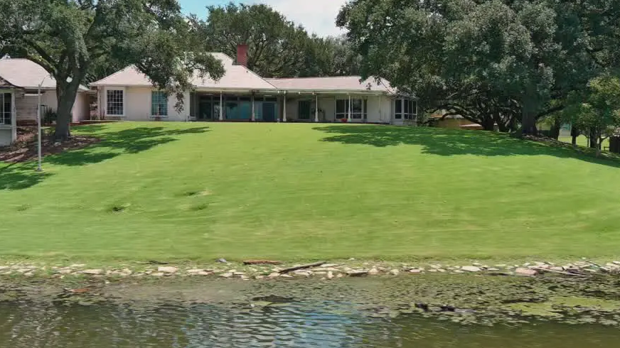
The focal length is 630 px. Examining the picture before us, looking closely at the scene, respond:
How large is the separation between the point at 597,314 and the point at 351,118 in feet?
147

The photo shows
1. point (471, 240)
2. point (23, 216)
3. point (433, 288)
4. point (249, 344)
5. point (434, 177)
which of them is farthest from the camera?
point (434, 177)

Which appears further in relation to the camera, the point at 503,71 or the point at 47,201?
the point at 503,71

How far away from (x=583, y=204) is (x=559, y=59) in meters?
15.9

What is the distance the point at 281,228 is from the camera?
712 inches

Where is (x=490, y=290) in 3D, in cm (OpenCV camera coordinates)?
(350, 226, 1199)

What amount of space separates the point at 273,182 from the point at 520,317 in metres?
14.9

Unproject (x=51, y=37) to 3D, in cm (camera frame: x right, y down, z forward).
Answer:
(-1335, -712, 3358)

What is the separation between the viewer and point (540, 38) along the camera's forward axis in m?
33.9

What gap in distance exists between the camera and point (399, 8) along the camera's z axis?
3651 cm

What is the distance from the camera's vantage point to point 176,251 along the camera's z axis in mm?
15573

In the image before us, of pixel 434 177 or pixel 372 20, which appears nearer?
pixel 434 177

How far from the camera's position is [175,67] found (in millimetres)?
37081

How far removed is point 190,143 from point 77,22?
28.6 ft

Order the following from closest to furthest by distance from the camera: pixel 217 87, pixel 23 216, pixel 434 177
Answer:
pixel 23 216 < pixel 434 177 < pixel 217 87

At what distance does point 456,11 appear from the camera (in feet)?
112

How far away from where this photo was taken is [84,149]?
34583 millimetres

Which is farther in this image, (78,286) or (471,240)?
(471,240)

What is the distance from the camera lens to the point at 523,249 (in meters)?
15.6

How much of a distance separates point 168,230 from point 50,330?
8.34 m

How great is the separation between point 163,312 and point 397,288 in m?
4.41

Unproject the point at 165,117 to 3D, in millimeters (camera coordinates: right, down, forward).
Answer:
(-11740, -4633, 52203)

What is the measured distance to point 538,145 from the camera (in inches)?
1361
